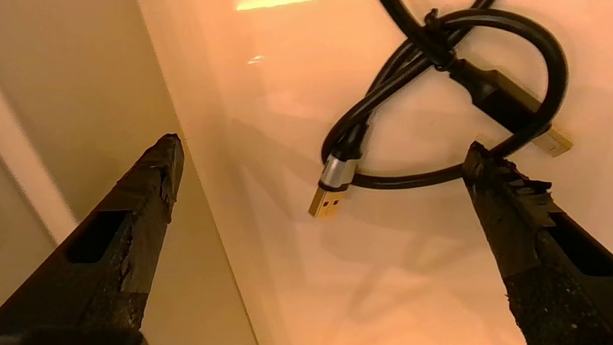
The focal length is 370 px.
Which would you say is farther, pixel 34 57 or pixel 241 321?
pixel 241 321

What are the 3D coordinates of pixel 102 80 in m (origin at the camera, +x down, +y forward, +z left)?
(-0.030, 0.117, 0.067)

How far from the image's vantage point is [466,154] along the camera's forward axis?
5.24 inches

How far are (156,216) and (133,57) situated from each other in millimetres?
66

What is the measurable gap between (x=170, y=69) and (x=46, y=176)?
0.206ft

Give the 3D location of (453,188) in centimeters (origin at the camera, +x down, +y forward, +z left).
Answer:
(0.6, 14.9, -5.8)

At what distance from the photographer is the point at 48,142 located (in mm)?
100

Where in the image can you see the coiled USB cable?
[441, 109]

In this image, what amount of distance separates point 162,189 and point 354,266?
10.9 cm

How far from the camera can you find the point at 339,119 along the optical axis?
0.135m

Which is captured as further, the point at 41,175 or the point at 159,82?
the point at 159,82

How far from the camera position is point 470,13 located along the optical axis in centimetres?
11.0

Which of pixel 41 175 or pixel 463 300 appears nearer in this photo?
pixel 41 175

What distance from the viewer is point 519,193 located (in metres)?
0.102

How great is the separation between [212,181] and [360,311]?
104 millimetres

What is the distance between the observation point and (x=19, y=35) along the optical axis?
0.305ft

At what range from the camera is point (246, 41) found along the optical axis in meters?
0.132

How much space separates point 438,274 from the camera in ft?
0.572
